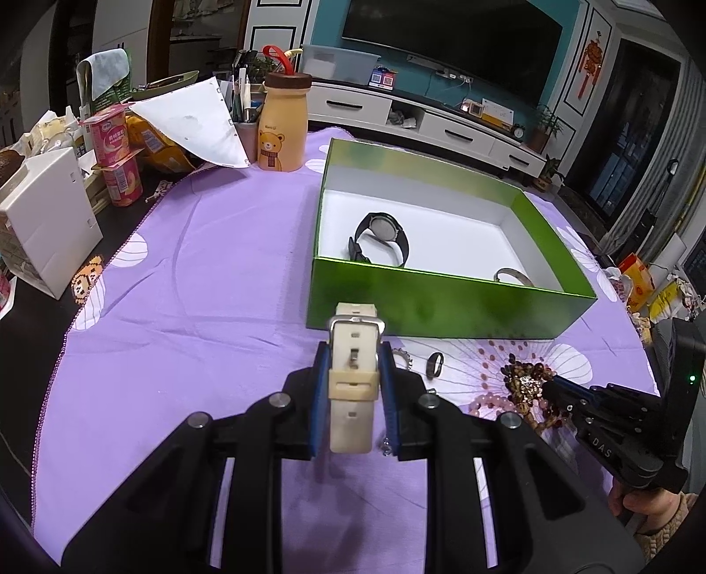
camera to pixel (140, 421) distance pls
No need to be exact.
approximately 0.12 m
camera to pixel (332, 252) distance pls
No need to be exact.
approximately 0.26 m
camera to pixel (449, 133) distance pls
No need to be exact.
approximately 1.65 m
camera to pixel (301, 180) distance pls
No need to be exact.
approximately 0.34 m
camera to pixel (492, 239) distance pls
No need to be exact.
approximately 0.34 m
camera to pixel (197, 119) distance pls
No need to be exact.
approximately 0.28 m
